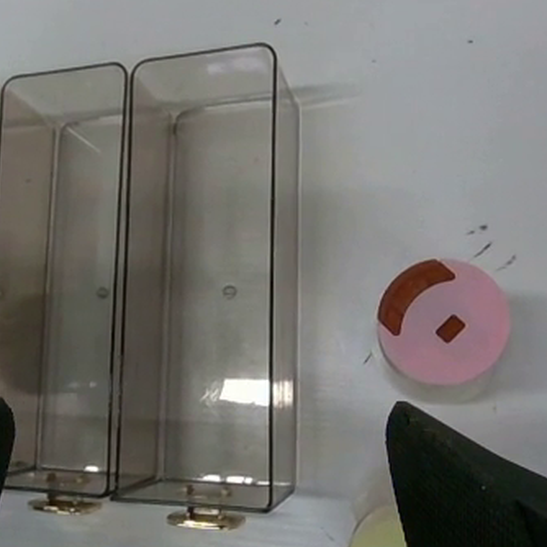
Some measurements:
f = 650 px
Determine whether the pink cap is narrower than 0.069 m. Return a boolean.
True
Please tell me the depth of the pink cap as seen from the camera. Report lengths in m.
0.234
